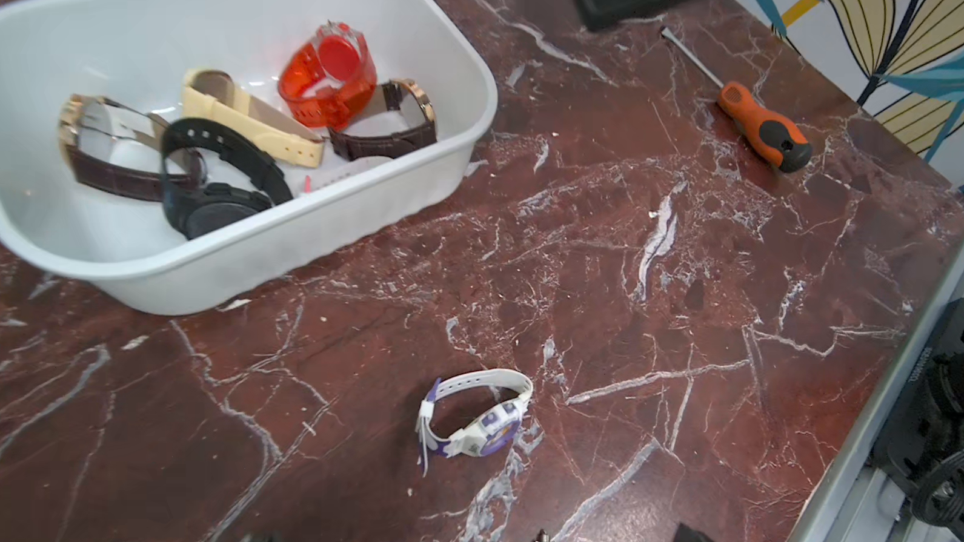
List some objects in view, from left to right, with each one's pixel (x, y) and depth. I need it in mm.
- brown leather watch: [88, 132]; 219 mm
- black wristwatch: [196, 213]; 199 mm
- beige watch: [213, 95]; 249 mm
- red wristwatch: [332, 78]; 283 mm
- brown leather watch: [405, 96]; 276 mm
- white purple wristwatch: [501, 425]; 200 mm
- orange screwdriver: [772, 135]; 363 mm

